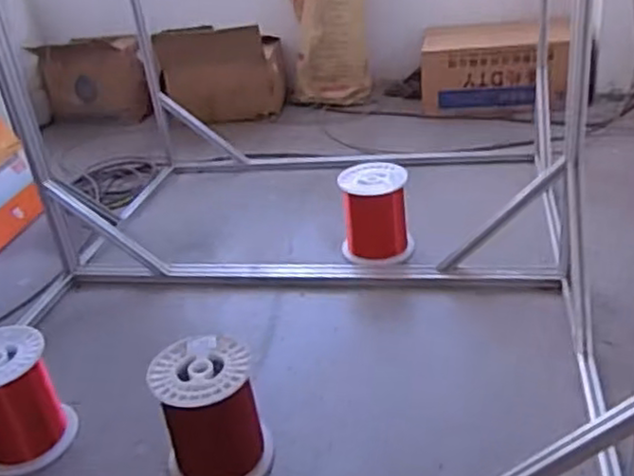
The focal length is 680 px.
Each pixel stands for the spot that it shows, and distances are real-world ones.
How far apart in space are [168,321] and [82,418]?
0.34 m

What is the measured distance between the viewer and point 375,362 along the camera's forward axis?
1631 millimetres

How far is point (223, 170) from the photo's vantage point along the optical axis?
2649 millimetres

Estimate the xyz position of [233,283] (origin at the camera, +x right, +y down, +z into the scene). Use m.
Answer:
(-0.233, 0.126, 1.897)

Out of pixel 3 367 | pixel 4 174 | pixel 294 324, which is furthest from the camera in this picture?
pixel 4 174

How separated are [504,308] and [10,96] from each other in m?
1.43

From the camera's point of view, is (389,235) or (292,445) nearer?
(292,445)

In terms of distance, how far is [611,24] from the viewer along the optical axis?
98.09 inches

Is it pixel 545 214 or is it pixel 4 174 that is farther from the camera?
pixel 4 174

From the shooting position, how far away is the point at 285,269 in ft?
6.65

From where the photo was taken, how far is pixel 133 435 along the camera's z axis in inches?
57.01

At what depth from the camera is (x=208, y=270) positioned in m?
2.00

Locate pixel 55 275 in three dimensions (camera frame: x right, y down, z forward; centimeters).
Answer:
(-78.7, 11.3, 203.1)

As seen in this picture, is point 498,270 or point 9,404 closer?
point 9,404

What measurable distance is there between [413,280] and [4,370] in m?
0.99

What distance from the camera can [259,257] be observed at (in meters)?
2.10

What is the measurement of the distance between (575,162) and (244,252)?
1011 mm

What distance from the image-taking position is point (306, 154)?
2720 millimetres

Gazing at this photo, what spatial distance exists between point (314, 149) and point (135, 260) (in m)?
1.00

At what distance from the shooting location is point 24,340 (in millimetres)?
1408

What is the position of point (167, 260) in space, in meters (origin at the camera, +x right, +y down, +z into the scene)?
(-0.451, 0.067, 2.040)

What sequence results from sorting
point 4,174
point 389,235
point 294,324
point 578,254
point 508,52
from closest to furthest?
point 578,254 < point 294,324 < point 389,235 < point 4,174 < point 508,52

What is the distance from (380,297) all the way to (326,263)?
30.1 centimetres
